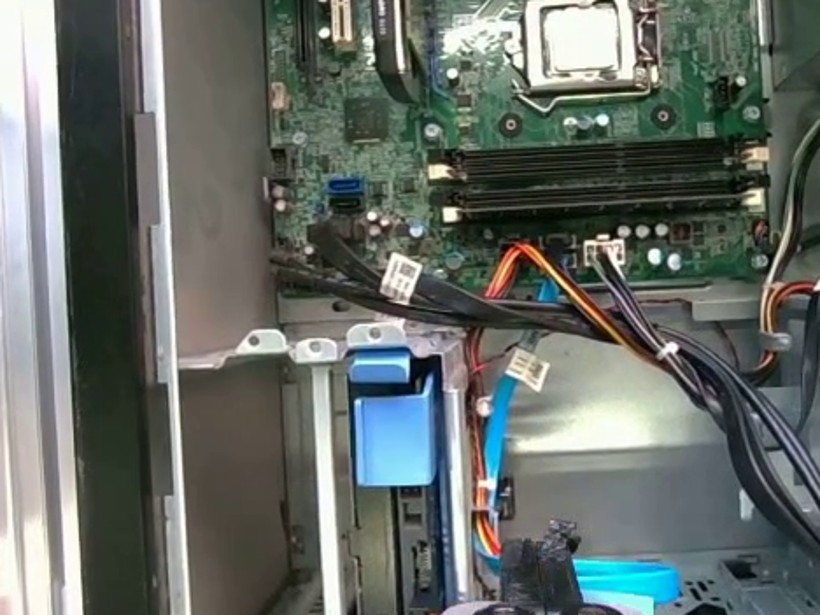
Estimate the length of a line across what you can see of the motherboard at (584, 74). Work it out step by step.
Physical span ≈ 24.3 cm
Opposite edges: (270, 80), (759, 72)
Apparent span = √((759 - 270)² + (80 - 72)²) = 489 px
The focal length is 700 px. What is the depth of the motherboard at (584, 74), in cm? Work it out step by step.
Distance = focal length × physical span / apparent span = 700 × 24.3 / 489 = 34.8 cm
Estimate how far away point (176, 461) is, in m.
0.194
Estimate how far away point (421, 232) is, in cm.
33.7
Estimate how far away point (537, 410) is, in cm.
35.9
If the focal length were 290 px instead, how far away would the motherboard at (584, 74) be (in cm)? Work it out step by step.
Distance = focal length × physical span / apparent span = 290 × 24.3 / 489 = 14.4 cm
